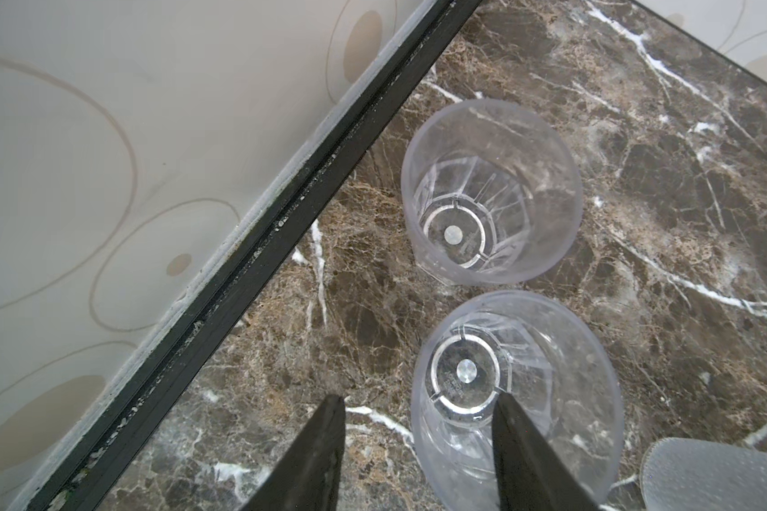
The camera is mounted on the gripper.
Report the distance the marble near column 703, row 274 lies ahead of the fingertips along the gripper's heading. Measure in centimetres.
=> roughly 13.6 centimetres
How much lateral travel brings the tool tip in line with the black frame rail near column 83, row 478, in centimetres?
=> 22.8 centimetres to the left
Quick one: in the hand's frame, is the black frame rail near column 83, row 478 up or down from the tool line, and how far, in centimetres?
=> 14.1 centimetres down
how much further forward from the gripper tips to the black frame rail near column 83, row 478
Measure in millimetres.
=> roughly 59 millimetres
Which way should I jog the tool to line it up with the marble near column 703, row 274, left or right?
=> right
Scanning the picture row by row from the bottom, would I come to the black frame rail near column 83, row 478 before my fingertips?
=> yes
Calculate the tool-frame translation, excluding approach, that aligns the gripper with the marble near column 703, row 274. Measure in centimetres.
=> 22.6 centimetres to the right, then 3.9 centimetres down
